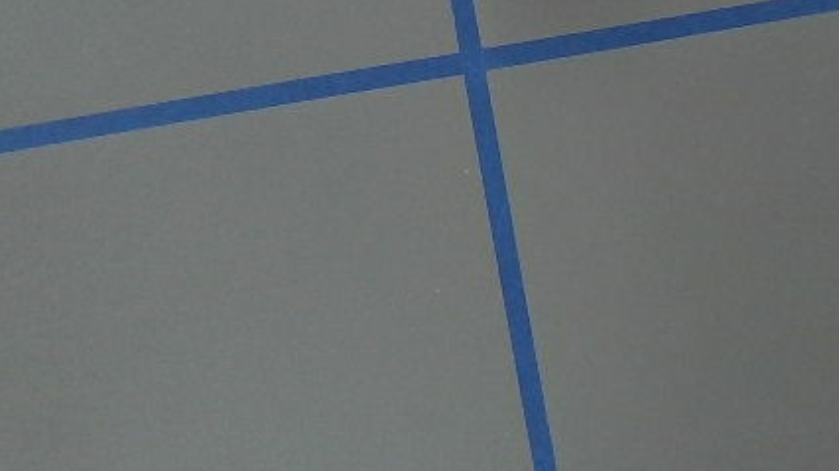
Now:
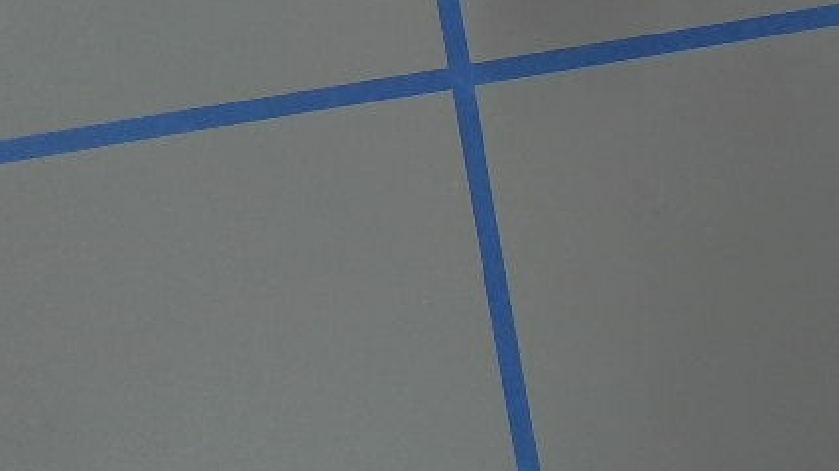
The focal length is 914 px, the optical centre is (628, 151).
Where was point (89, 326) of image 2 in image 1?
[98, 316]
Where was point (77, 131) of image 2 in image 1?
[84, 118]
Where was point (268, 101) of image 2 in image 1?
[277, 87]
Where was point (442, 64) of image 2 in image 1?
[453, 49]
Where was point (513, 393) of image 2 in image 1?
[527, 382]
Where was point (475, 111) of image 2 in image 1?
[487, 96]
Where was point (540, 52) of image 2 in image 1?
[553, 36]
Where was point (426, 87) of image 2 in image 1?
[436, 73]
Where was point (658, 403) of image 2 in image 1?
[674, 391]
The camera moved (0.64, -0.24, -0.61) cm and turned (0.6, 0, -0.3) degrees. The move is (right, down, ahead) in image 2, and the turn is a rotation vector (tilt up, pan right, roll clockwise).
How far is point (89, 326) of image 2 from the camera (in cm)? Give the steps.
In image 1: (98, 316)
Lens distortion: small
Without the rotation = (98, 316) rotated by (-0.6, 0, 0.3) degrees = (96, 323)
Shift in x = 96 − 89 = 7 px, too small to triangulate
Estimated depth ≈ 41.0 cm
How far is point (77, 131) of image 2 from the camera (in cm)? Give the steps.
In image 1: (84, 118)
Lens distortion: small
Without the rotation = (84, 118) rotated by (-0.6, 0, 0.3) degrees = (84, 125)
Shift in x = 84 − 77 = 7 px, too small to triangulate
Estimated depth ≈ 41.0 cm
